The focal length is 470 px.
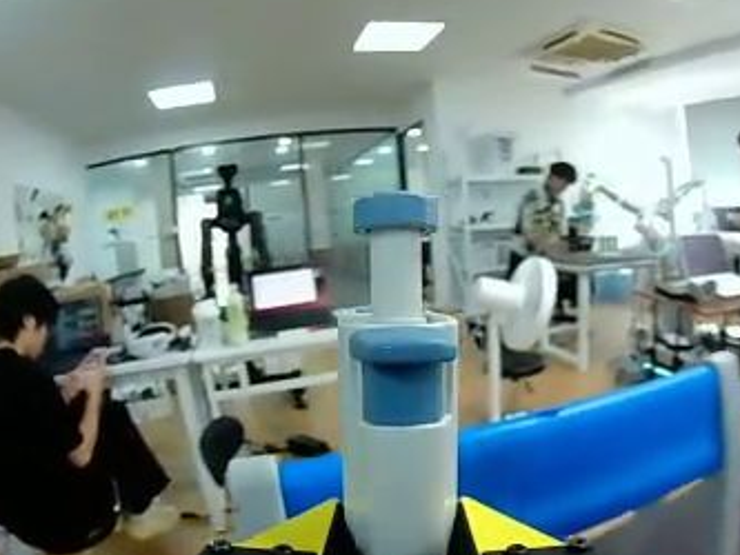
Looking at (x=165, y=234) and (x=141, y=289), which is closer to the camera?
(x=141, y=289)

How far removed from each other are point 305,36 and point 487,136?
2.170 metres

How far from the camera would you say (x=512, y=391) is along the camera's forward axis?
9.095 ft

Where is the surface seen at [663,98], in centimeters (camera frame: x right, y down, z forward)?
(343.2, -225.0, 457.3)

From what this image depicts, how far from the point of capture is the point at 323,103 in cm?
534.1

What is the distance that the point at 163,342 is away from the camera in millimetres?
1573

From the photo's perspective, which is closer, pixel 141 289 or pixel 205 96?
pixel 141 289

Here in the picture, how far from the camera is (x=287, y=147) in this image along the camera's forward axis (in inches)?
222.17

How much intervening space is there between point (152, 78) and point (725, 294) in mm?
4355

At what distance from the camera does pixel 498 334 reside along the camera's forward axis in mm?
1647

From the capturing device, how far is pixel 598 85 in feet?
14.012

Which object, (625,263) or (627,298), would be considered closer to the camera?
(625,263)

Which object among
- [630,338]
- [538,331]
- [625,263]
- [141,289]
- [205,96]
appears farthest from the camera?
[205,96]

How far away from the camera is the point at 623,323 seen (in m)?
3.885

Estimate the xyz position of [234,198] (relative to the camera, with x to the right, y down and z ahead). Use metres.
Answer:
(-0.855, -0.509, 2.881)

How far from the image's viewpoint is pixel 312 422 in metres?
2.712

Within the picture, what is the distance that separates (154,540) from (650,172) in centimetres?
606.3

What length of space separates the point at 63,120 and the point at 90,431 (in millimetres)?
4124

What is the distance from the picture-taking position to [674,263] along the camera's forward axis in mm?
2314

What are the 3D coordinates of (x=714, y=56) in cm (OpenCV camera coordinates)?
(289.1, -202.2, 293.9)

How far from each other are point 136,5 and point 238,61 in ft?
4.642

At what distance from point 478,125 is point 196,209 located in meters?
3.370

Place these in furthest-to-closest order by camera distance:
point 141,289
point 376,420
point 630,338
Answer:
point 141,289 > point 630,338 > point 376,420
